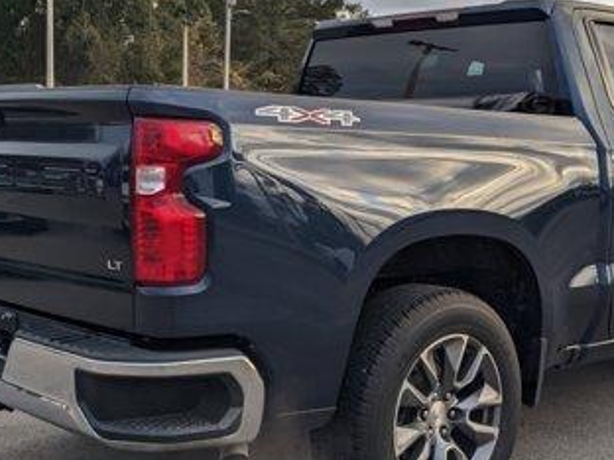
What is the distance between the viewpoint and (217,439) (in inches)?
117

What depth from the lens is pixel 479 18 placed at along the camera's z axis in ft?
14.6

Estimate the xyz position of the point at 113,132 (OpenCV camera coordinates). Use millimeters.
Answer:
(-564, -285, 3000)

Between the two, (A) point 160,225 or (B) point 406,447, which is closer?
(A) point 160,225

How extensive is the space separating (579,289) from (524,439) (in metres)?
0.98

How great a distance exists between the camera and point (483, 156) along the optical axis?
143 inches

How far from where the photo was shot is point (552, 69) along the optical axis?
418 centimetres

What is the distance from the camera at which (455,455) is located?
11.8ft

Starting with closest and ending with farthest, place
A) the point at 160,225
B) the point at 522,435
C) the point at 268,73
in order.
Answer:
the point at 160,225 < the point at 522,435 < the point at 268,73

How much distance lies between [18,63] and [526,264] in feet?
122

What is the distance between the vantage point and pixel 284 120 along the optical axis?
310cm

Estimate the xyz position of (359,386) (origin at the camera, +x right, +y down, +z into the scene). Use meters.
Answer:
(0.17, 0.51, 3.28)

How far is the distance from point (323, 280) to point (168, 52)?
38.8m

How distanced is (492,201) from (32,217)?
1.59 meters

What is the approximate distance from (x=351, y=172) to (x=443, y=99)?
1416mm

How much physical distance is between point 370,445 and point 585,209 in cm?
139

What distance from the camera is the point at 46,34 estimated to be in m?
37.1

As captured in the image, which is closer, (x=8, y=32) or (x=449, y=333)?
(x=449, y=333)

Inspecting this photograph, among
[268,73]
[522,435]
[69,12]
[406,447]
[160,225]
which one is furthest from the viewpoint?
[268,73]

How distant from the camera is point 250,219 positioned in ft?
9.81

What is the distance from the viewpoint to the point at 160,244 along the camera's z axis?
2.90 metres

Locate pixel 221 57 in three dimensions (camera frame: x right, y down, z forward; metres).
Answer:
(-5.20, -10.56, 62.43)

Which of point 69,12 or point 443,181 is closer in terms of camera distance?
point 443,181
